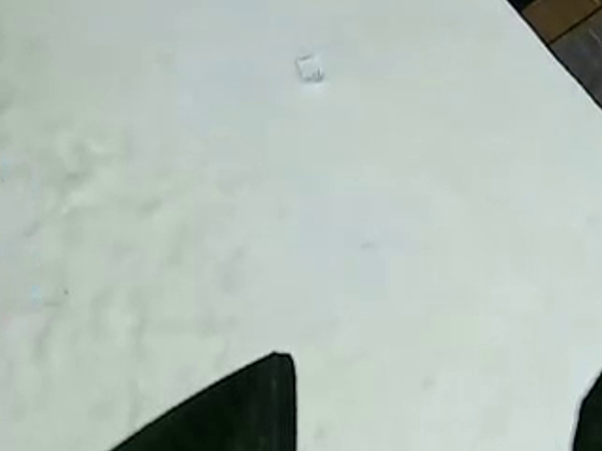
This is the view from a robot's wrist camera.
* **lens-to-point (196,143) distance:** 40.3 cm
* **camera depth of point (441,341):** 42.7 cm
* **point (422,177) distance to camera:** 45.2 cm
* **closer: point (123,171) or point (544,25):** point (123,171)
